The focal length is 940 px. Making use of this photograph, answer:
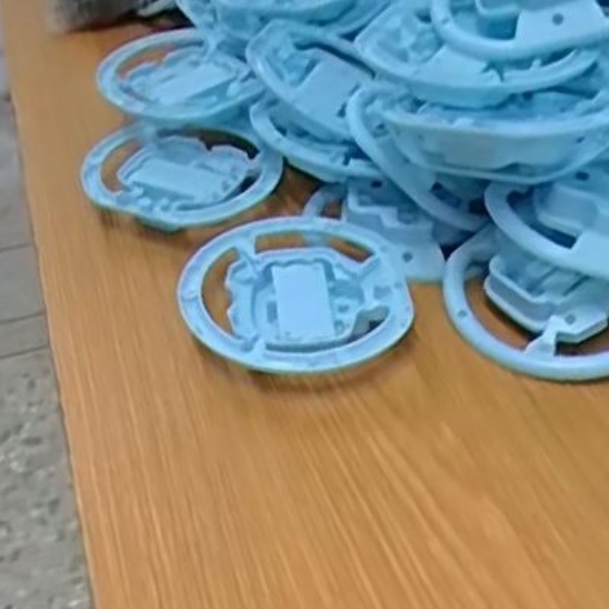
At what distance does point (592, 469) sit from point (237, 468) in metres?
0.138

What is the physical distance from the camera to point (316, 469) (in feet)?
1.228

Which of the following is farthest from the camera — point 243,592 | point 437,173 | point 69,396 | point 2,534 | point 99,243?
point 2,534

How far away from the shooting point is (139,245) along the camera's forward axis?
50.3cm

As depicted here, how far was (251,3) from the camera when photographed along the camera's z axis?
0.586 metres

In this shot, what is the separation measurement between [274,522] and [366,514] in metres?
0.035

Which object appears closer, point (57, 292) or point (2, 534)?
point (57, 292)

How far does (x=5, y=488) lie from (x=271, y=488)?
116.7 cm

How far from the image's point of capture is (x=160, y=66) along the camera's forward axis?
580 mm

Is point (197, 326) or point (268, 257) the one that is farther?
point (268, 257)

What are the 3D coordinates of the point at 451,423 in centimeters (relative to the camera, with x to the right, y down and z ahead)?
(6.0, 4.9, 39.3)

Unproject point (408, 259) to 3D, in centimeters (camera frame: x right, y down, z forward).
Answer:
(5.1, -2.2, 46.8)

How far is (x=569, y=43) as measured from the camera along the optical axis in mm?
415

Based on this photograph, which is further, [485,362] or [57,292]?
[57,292]

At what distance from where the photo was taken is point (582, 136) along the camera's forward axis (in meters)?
0.409

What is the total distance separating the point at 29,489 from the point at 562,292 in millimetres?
1158

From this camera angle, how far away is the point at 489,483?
1.208 ft

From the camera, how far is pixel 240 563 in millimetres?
341

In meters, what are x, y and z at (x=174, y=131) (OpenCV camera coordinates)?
(-0.076, -0.102, 0.550)

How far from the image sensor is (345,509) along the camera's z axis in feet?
1.177

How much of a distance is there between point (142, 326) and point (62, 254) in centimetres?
8.2

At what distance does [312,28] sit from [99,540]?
0.336m

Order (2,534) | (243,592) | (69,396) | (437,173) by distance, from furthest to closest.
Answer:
(2,534) → (437,173) → (69,396) → (243,592)
